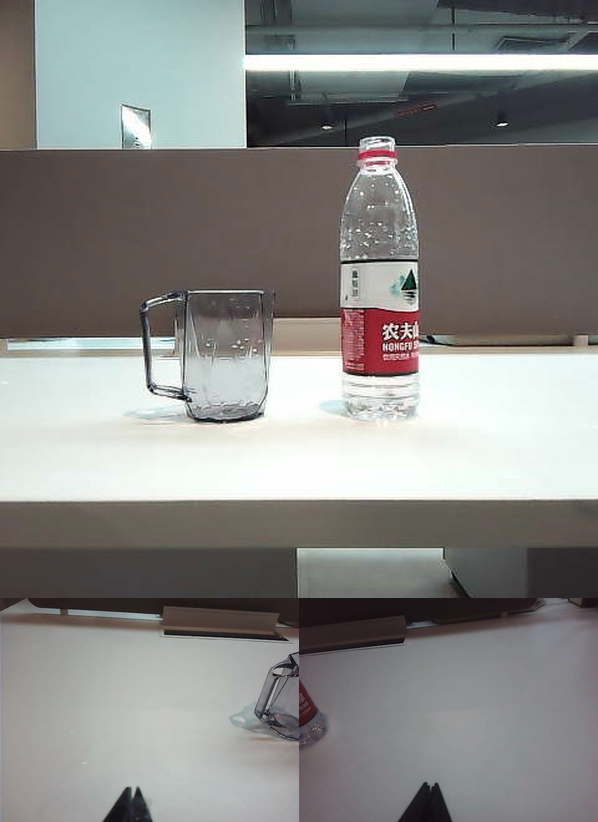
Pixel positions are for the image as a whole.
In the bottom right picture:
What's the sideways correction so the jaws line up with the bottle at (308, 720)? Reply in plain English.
Taken left-right from the claw, the bottle at (308, 720) is located 20.3 cm to the left.
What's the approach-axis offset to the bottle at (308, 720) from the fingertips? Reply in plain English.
Projected onto the approach axis, the distance from the fingertips to the bottle at (308, 720) comes to 19.0 cm.
